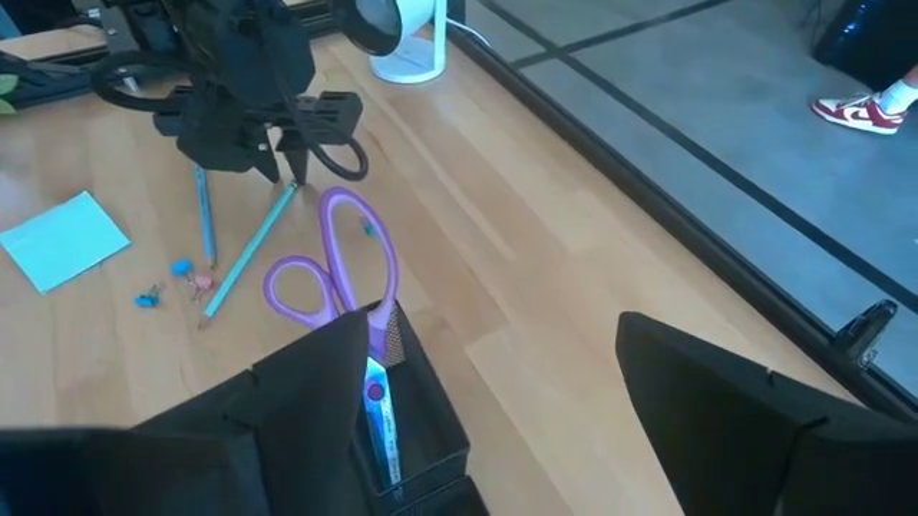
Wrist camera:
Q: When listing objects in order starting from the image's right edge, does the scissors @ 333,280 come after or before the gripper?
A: after
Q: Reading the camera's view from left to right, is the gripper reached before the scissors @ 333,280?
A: no
